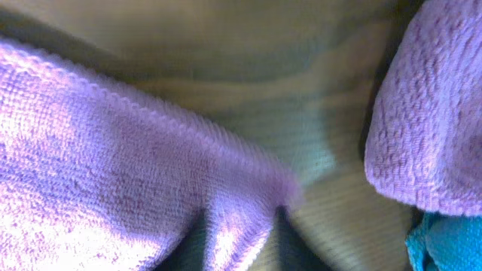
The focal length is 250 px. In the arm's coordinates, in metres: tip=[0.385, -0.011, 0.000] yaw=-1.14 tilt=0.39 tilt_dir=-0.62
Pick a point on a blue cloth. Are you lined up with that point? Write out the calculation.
Blue cloth: at (444, 242)
Spot straight below the gripper: (232, 213)
Offset right in the picture ≈ 0.099 m
Offset up in the picture ≈ -0.021 m
Picture right, in the arm's axes = (cos(yaw), sin(yaw)) = (cos(-1.14), sin(-1.14)) = (0.418, -0.909)
Picture up, in the arm's axes = (-sin(yaw), cos(yaw)) = (0.909, 0.418)
Move = offset right · picture right + offset up · picture up = 0.099 · (0.418, -0.909) + (-0.021) · (0.909, 0.418) = (0.022, -0.099) m
Goal = tip + move = (0.385, -0.011) + (0.022, -0.099) = (0.407, -0.110) m
Distance to move = √(0.022² + (-0.099)²) = 0.101 m
Lined up (within 0.02 m)? 0.101 ≥ 0.02, so no
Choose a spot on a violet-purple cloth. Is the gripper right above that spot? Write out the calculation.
Violet-purple cloth: at (117, 164)
Spot straight below the gripper: (232, 213)
Offset right in the picture ≈ -0.041 m
Offset up in the picture ≈ 0.026 m
Picture right, in the arm's axes = (cos(yaw), sin(yaw)) = (cos(-1.14), sin(-1.14)) = (0.418, -0.909)
Picture up, in the arm's axes = (-sin(yaw), cos(yaw)) = (0.909, 0.418)
Move = offset right · picture right + offset up · picture up = -0.041 · (0.418, -0.909) + 0.026 · (0.909, 0.418) = (0.006, 0.048) m
Goal = tip + move = (0.385, -0.011) + (0.006, 0.048) = (0.391, 0.037) m
Distance to move = √(0.006² + 0.048²) = 0.048 m
Lined up (within 0.02 m)? 0.048 ≥ 0.02, so no
